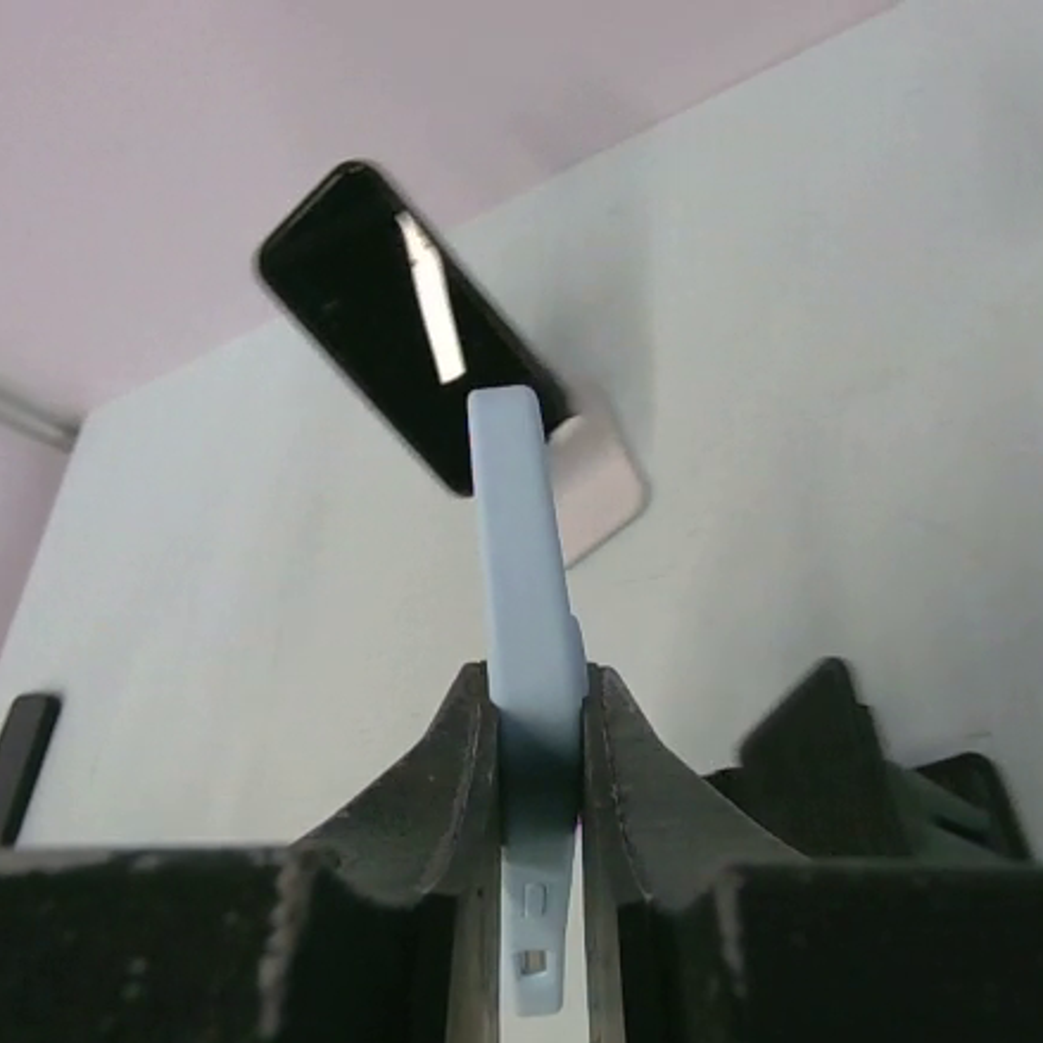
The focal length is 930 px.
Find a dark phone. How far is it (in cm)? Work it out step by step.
Position in the image: (357, 267)
Endpoints: (353, 381), (468, 278)
Span in pixels = sqrt((468 - 353)^2 + (381 - 278)^2) = 154 px
Real span ≈ 7.2 cm
Distance from the camera = focal length * real span / span in pixels = 930 * 7.2 / 154 = 43.5 cm
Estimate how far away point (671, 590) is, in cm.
42.6
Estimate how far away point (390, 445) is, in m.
0.608
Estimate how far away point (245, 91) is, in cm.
58.4
